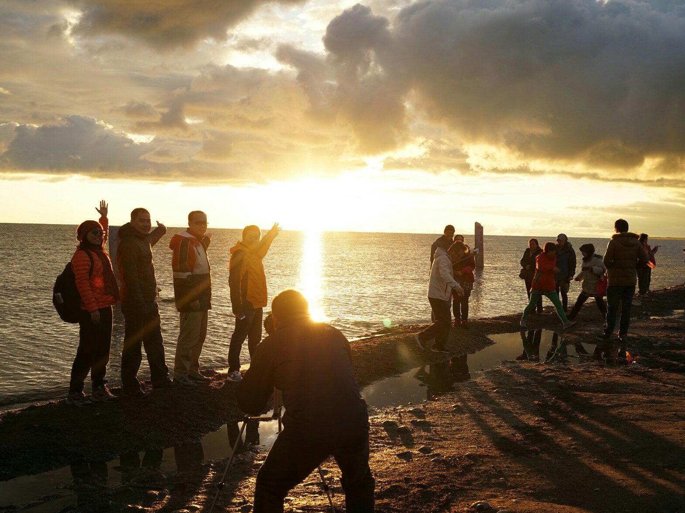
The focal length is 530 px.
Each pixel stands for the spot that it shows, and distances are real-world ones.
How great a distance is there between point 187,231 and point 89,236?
1.63 metres

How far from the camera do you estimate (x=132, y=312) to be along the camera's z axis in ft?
22.4

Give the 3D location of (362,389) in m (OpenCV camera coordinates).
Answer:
(0.33, 2.18, 8.67)

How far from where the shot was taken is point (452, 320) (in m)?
14.8

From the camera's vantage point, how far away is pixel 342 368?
328cm

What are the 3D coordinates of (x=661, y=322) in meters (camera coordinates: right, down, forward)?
(9.00, 1.86, 14.86)

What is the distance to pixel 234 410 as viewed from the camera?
7.39 meters

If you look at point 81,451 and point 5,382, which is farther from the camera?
point 5,382

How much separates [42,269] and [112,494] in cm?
4365

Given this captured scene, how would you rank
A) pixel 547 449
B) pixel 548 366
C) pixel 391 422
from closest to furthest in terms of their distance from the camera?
pixel 547 449 < pixel 391 422 < pixel 548 366

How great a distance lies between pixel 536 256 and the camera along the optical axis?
48.2 feet

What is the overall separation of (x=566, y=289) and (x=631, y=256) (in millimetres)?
5073

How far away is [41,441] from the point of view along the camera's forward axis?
5.86m

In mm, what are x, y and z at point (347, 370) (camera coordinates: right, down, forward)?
(35, 710, 3320)

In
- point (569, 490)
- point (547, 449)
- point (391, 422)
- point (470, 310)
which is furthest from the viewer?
point (470, 310)

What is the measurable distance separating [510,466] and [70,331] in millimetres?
14476

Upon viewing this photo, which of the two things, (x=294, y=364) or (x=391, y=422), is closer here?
(x=294, y=364)

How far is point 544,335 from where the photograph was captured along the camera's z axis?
13.1 metres

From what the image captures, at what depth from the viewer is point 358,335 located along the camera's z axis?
50.3ft

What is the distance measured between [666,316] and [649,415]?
37.4ft

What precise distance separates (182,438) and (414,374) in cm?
456

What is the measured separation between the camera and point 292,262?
199 ft

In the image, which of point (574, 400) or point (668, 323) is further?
point (668, 323)
